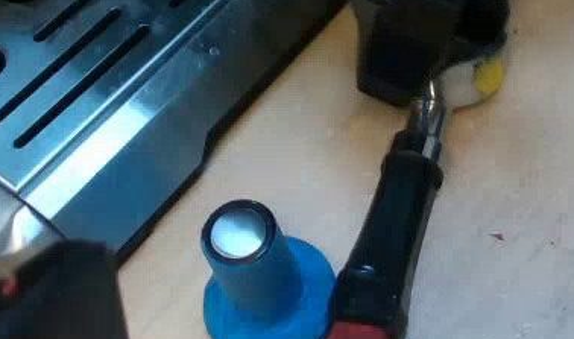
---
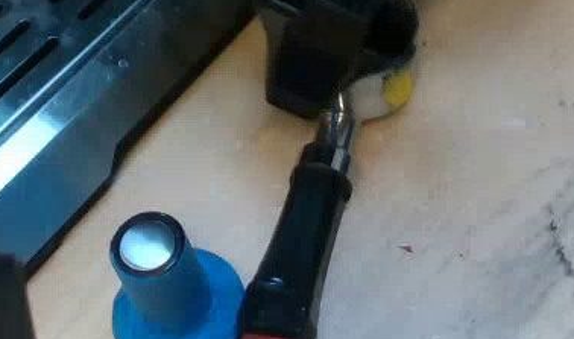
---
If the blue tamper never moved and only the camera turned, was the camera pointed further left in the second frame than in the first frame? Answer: no
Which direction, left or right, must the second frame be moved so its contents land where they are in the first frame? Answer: right
